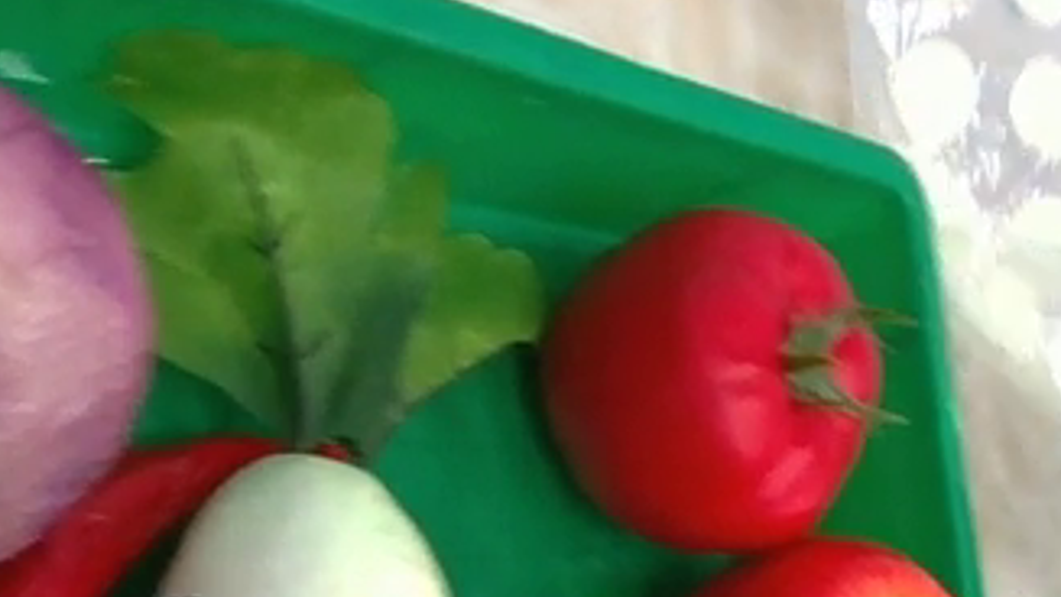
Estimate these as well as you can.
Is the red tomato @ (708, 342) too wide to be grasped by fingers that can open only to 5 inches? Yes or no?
No

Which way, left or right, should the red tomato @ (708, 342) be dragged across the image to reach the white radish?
Left

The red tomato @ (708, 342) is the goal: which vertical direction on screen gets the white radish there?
Up

